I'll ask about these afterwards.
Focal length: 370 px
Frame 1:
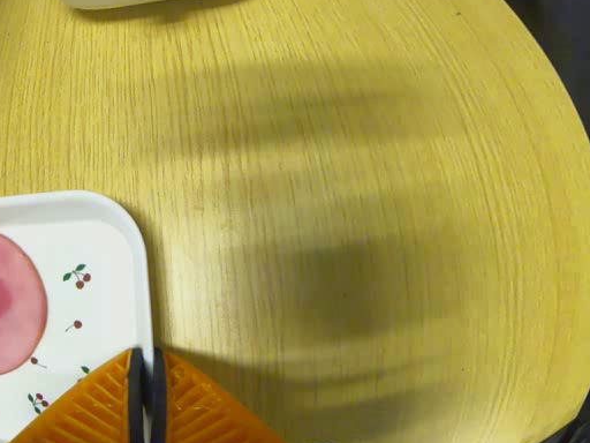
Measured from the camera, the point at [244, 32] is 17.6 centimeters away.
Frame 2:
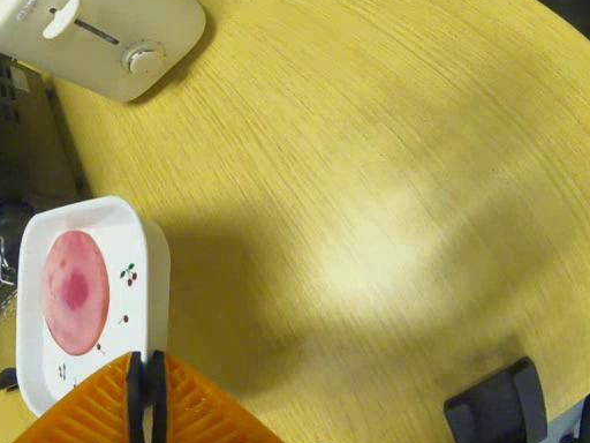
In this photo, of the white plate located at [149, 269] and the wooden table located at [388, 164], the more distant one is the wooden table.
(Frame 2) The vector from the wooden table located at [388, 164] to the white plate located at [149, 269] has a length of 15.4 centimeters.
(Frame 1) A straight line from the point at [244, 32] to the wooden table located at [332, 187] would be 10.7 centimeters long.
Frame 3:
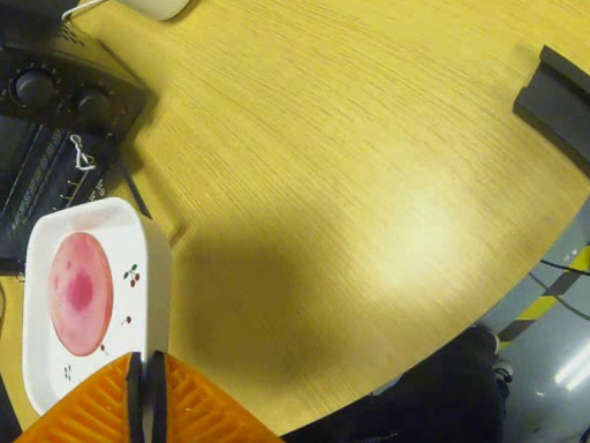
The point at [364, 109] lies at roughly 25.5 centimeters from the camera.
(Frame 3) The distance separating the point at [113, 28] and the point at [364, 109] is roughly 45.9 centimeters.
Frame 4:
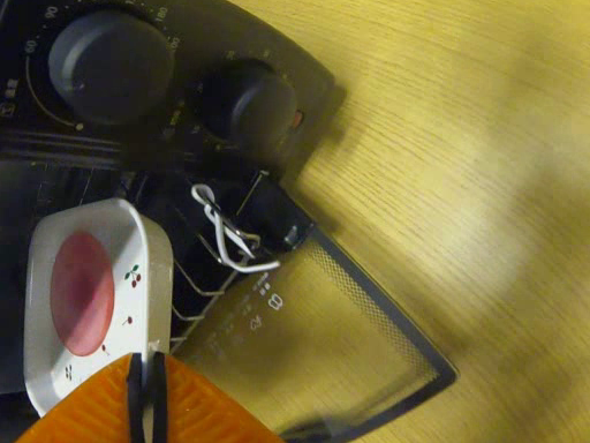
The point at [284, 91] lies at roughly 13.4 centimeters from the camera.
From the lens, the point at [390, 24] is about 18.6 centimeters away.
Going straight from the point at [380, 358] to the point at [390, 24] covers 20.4 centimeters.
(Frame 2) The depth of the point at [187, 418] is 9.5 centimeters.
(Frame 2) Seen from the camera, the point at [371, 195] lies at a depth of 22.0 centimeters.
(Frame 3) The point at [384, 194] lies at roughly 23.8 centimeters from the camera.
